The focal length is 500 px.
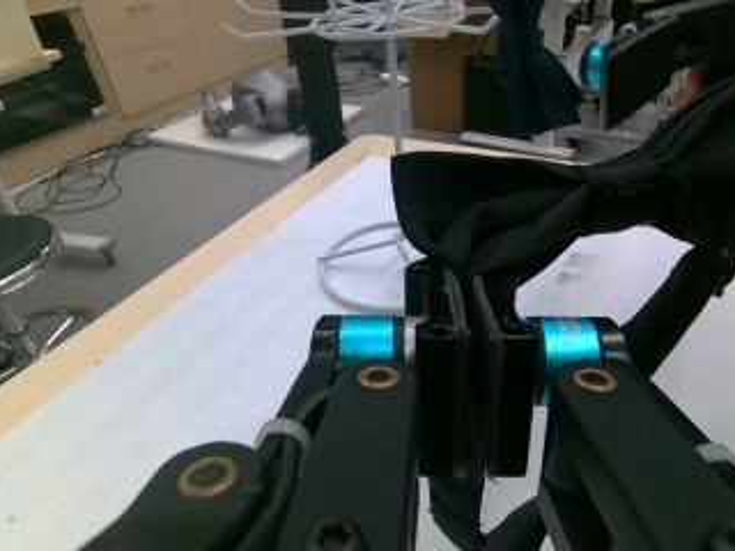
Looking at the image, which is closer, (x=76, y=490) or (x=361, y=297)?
(x=76, y=490)

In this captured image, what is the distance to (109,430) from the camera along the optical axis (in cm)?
33.8

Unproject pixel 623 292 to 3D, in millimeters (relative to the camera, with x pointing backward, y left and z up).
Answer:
(-386, -206, -14)

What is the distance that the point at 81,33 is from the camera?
238.2cm

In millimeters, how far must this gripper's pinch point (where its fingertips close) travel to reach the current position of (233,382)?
279

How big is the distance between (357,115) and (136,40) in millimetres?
1154

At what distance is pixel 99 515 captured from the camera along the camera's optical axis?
0.29 meters

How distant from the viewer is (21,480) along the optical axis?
12.38 inches

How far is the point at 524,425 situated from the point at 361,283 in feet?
1.17

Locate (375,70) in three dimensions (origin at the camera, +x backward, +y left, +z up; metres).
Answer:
(-3.322, -0.060, 1.370)

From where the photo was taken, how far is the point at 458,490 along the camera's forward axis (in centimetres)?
9.4

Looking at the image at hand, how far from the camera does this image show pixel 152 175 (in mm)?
2311

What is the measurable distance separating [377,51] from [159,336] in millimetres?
3317

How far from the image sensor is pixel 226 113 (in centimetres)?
242.1

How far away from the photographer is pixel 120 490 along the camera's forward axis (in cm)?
30.1

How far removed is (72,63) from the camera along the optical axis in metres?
2.42

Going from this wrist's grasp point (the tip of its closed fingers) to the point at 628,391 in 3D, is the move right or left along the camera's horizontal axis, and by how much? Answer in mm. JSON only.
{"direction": "right", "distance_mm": 16}

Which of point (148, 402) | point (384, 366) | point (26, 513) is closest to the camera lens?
point (384, 366)

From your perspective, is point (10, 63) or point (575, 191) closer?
point (575, 191)

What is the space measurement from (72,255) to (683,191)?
202.6 cm

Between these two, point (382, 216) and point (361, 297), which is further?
point (382, 216)

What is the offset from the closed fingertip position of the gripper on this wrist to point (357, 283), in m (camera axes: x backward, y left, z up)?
(-0.321, 0.027, 0.000)

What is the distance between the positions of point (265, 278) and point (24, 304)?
4.973 ft

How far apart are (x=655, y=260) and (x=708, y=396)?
0.15 m

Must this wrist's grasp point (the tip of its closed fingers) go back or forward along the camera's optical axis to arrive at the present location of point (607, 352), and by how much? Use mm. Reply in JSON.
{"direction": "back", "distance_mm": 34}

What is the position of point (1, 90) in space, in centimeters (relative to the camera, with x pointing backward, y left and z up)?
(-223.2, 154.8, 78.5)

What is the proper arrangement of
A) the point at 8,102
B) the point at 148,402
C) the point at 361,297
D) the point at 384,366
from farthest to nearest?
the point at 8,102, the point at 361,297, the point at 148,402, the point at 384,366
